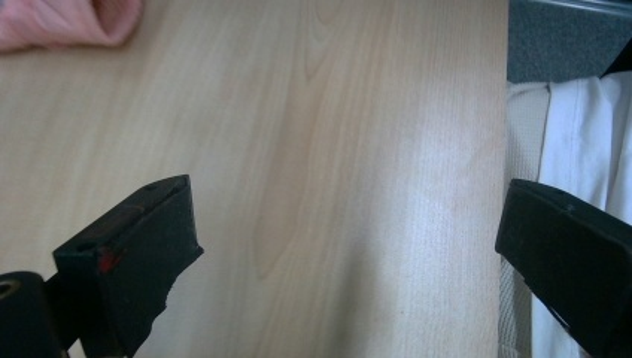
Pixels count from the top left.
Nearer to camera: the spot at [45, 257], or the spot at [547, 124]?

The closer one is the spot at [45, 257].

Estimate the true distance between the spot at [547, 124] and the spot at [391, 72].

Close to 4.3 in.

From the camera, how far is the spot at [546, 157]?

8.0 in, roughly.

